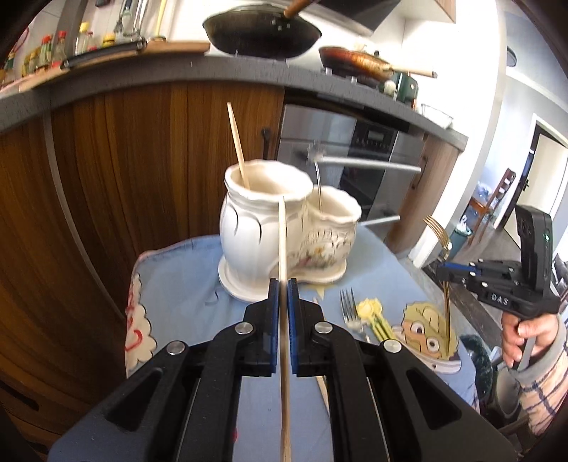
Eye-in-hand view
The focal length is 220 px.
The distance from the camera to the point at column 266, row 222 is 7.4 inches.
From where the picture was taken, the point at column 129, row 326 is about 7.7 inches away.
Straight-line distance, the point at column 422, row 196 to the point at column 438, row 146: 10.1 inches.
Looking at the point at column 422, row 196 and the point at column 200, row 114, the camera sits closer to the point at column 200, row 114.
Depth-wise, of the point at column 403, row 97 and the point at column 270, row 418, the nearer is the point at column 270, row 418.
